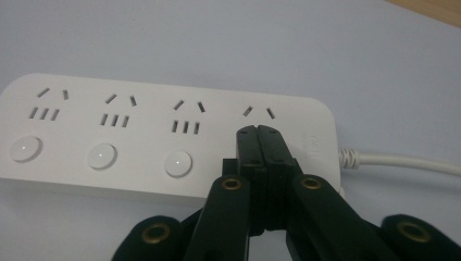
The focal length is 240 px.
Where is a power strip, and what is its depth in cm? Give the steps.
Location: (114, 137)
Edge pixels: (164, 201), (175, 86)
Apparent size = sqrt((175 - 164)^2 + (201 - 86)^2) = 116 px
True size ≈ 6.9 cm
Depth = focal length * true size / apparent size = 240 * 6.9 / 116 = 14.3 cm
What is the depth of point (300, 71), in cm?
19.6
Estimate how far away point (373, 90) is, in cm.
19.0
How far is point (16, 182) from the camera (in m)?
0.128
